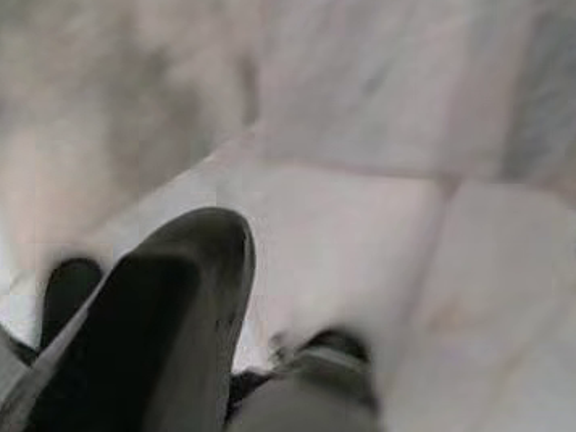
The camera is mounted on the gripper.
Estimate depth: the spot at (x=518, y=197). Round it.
24 in

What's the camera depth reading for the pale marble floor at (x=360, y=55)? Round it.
25 in

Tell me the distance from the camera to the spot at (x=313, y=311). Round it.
25 in

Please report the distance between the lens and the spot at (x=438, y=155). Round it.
24 in

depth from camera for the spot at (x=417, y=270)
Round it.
24 in

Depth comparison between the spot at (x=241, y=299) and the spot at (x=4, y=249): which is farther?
the spot at (x=4, y=249)

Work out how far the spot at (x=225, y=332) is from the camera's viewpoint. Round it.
3 in

